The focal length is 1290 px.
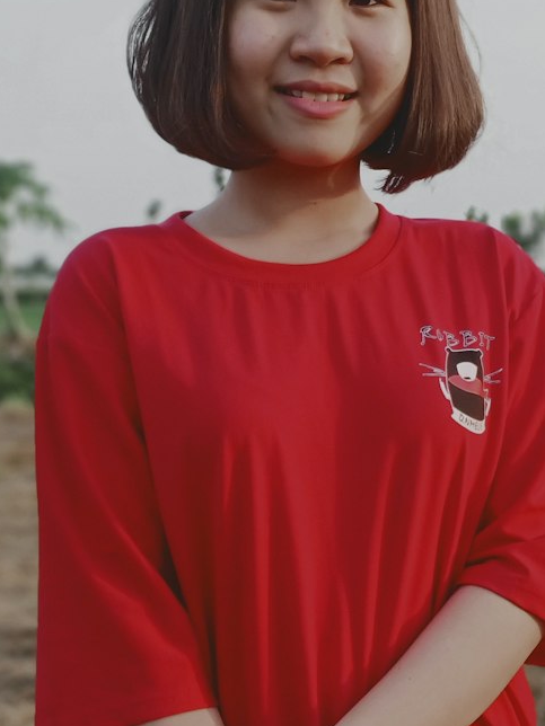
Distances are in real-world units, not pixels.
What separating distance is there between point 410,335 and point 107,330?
28cm

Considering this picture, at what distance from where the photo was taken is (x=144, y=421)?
1.16 m

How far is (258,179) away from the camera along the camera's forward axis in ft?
4.22

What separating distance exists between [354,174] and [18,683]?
3.16 meters

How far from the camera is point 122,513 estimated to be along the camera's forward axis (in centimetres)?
115

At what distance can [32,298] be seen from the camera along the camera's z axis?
10678 mm

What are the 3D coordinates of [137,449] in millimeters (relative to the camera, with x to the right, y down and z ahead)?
(-121, 78, 1160)

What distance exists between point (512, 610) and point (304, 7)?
1.91 ft

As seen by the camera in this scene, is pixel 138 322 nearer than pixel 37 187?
Yes

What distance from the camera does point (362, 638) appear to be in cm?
115

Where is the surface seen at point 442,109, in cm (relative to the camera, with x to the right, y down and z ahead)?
(17, -25, 129)

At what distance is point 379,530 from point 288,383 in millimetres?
156

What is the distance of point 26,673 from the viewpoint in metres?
4.14

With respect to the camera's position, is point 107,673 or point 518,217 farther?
point 518,217

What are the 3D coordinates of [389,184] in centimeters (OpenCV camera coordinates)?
(13, -20, 143)

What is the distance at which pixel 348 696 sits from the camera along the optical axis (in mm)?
1139

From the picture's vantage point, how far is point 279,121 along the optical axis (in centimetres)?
121

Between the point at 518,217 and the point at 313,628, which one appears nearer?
the point at 313,628

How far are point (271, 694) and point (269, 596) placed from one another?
0.09 m

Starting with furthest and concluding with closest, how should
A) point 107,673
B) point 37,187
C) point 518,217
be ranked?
point 37,187 > point 518,217 > point 107,673

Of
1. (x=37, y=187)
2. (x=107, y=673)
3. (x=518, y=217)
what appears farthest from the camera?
(x=37, y=187)

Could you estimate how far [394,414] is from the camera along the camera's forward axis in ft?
3.81

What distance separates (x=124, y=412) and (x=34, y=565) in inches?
177
